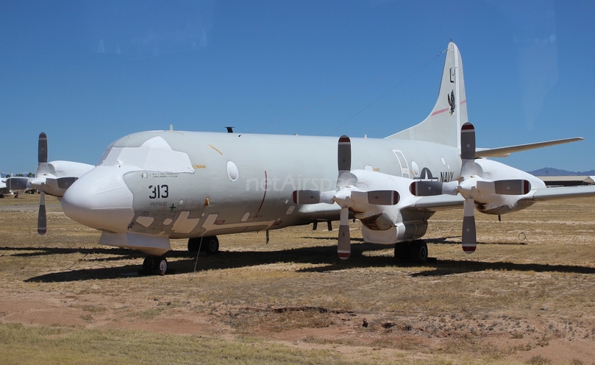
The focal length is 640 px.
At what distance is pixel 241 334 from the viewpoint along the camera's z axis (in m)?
10.3

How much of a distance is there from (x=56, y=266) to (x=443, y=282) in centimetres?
1143

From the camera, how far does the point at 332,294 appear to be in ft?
45.1

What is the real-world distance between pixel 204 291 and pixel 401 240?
647 cm

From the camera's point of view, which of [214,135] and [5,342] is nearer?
[5,342]

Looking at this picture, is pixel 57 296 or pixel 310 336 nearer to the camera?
pixel 310 336

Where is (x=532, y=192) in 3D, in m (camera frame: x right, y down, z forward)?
(6.43, 0.27, 17.27)

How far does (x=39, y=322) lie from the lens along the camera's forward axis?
11.0 metres

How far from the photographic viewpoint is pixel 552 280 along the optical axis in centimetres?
1515

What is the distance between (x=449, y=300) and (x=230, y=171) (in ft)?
25.4

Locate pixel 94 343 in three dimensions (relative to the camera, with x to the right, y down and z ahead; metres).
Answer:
(-2.99, 2.37, 9.41)

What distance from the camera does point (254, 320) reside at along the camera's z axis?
11230 millimetres

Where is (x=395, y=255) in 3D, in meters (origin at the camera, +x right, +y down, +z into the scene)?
(3.09, 2.31, 20.03)

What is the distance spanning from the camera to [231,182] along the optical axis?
17.9 m

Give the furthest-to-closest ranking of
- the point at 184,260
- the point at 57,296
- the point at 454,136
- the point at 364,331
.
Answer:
the point at 454,136 > the point at 184,260 > the point at 57,296 > the point at 364,331

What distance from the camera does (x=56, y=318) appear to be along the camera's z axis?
11.4m

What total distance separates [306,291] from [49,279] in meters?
6.94

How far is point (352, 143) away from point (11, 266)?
1180cm

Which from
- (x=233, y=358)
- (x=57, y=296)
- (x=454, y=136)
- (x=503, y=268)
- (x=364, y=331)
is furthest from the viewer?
(x=454, y=136)

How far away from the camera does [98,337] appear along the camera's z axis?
9.78 m

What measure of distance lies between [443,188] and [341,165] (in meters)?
2.93

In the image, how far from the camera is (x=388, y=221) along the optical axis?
1802cm

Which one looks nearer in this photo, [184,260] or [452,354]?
[452,354]
